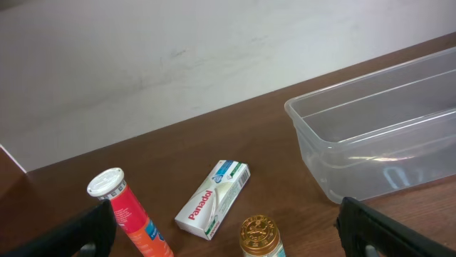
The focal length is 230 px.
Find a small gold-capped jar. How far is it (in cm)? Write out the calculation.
Pixel: (260, 241)
Edges: (239, 235), (279, 235)
Size in pixels = 279 - 239 = 40 px
Real size: about 3.7 cm
Distance from the camera = focal length * real size / size in pixels = 230 * 3.7 / 40 = 21.3 cm
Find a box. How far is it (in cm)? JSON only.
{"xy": [200, 217], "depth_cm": 28.7}
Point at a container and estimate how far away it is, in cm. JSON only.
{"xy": [374, 122], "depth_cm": 35.6}
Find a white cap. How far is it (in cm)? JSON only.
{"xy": [105, 182], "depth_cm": 20.2}
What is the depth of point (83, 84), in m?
0.550
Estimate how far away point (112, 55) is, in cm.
53.1
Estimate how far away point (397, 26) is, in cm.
59.4
